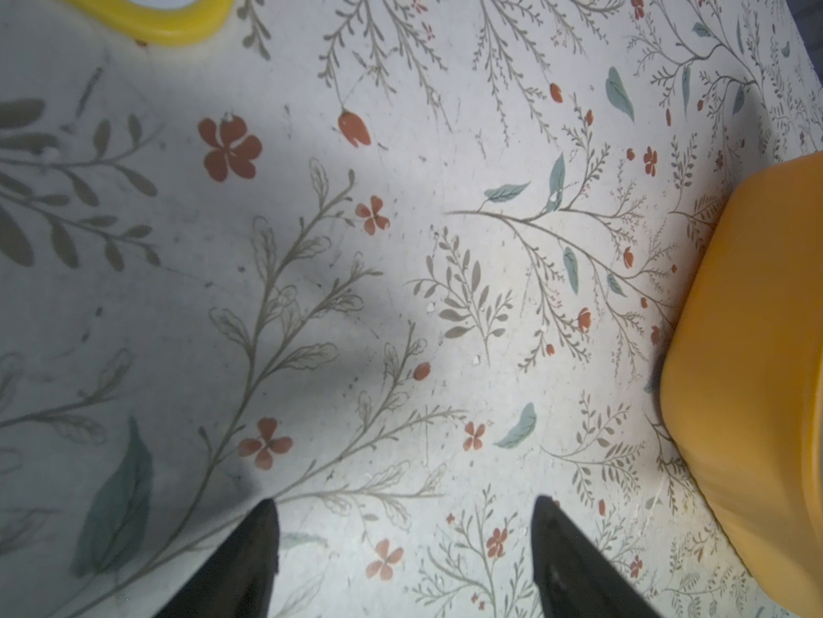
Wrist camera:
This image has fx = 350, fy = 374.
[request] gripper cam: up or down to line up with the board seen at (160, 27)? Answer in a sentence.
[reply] As shown by the wrist cam, the gripper reaches the board seen at (160, 27) in aim by moving up.
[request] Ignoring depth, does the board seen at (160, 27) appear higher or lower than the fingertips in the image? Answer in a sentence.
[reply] The board seen at (160, 27) is higher in the image.
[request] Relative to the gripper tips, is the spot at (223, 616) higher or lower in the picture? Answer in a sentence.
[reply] In the picture, the spot at (223, 616) appears lower than the gripper tips.
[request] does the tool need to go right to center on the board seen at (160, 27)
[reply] No.
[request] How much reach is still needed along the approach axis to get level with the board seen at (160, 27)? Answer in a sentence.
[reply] The forward offset of the board seen at (160, 27) from the gripper's fingertips along the gripper's axis is 4.4 cm.
